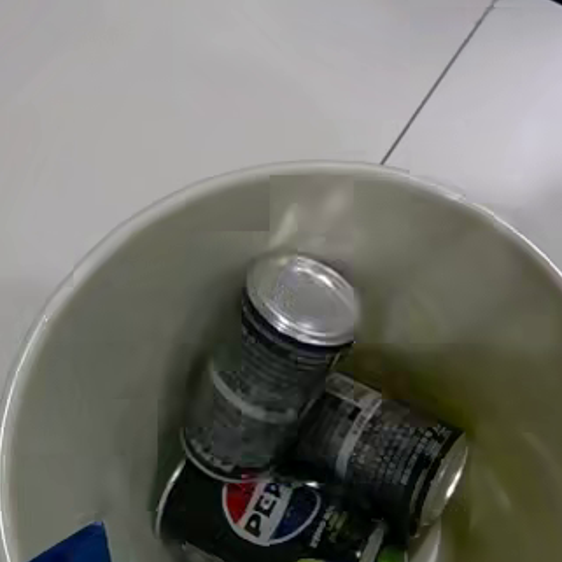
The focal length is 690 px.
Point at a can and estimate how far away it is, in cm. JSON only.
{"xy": [286, 330], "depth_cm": 29.2}
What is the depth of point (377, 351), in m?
0.368
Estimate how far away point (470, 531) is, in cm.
37.9
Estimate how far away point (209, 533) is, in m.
0.328
